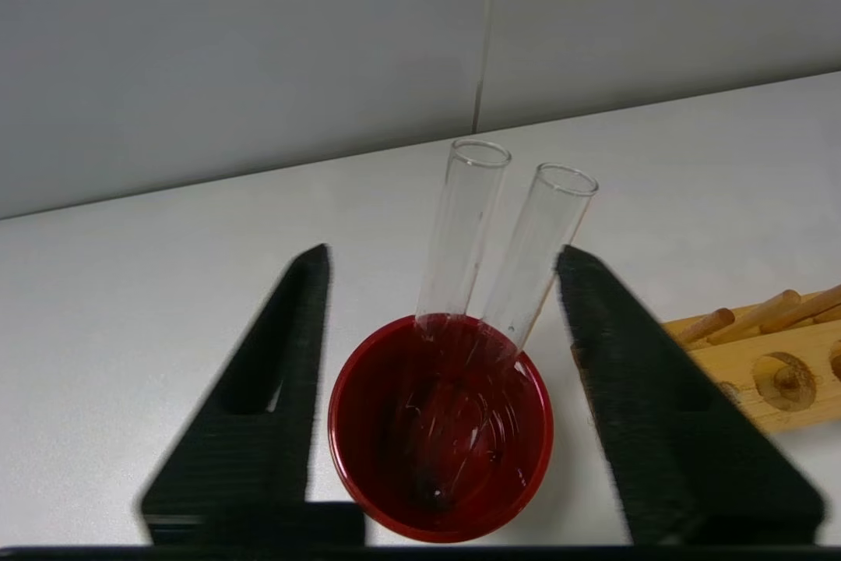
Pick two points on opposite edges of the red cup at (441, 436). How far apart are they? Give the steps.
Actual span: about 8.1 cm
Endpoints: (330, 400), (545, 471)
Apparent span = sqrt((545 - 330)^2 + (471 - 400)^2) = 226 px
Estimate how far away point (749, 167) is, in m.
0.327
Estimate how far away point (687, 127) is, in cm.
34.2
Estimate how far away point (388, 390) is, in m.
0.231
